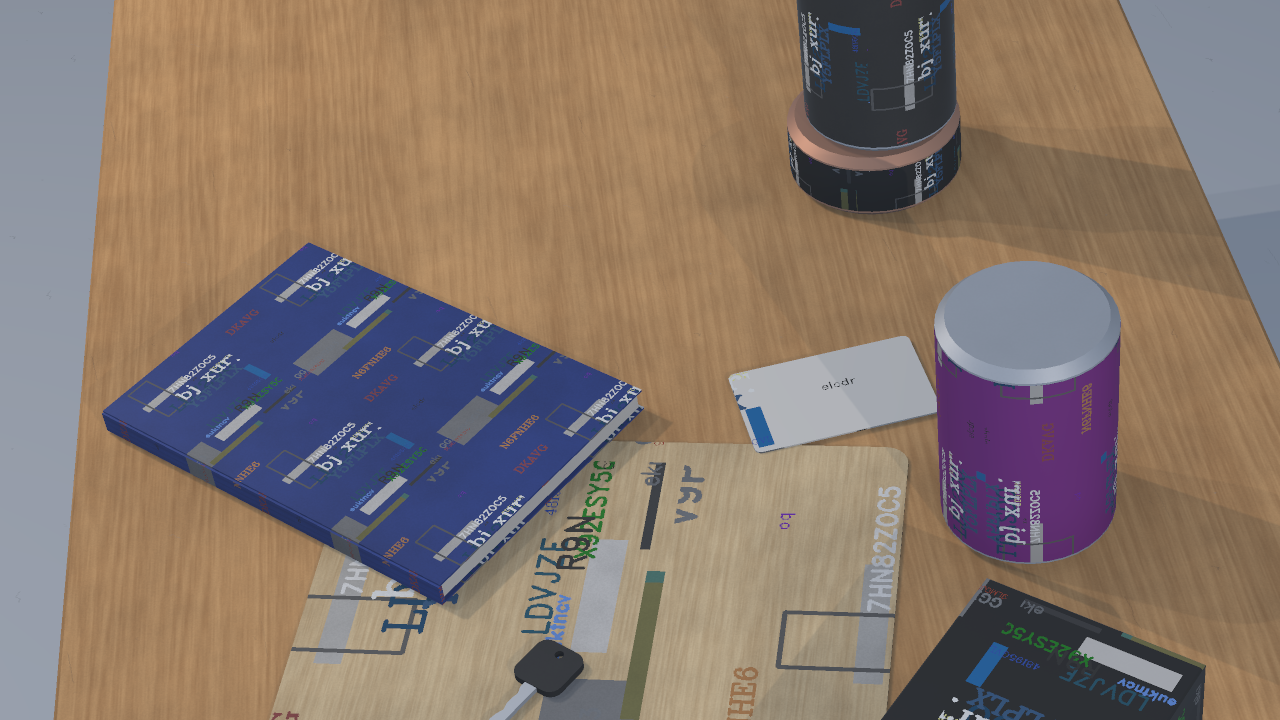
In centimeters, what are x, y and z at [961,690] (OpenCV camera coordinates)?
(12.3, 12.6, 98.5)

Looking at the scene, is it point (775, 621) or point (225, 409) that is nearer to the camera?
point (775, 621)

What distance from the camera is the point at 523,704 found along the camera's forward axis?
1.048m

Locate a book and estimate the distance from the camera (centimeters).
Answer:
(375, 418), 117.0 centimeters

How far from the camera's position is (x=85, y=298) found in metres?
2.459

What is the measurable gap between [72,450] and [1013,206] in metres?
1.261

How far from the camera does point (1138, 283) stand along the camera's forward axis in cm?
120.4

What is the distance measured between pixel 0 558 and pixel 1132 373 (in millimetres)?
1310

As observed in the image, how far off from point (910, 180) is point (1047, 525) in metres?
0.245

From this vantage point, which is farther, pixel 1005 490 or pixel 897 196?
pixel 897 196

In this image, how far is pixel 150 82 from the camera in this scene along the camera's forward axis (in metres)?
1.411

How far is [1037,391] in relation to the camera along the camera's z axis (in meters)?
1.009

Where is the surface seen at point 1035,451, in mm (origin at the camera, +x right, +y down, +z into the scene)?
(158, 37, 1030)

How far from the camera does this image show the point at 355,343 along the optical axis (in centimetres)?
121.0

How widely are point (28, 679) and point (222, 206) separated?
0.895 meters

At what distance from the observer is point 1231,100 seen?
8.208 ft

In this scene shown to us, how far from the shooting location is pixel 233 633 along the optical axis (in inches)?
43.21

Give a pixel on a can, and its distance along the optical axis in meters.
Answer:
(1027, 410), 1.016 meters

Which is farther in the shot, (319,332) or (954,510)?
(319,332)
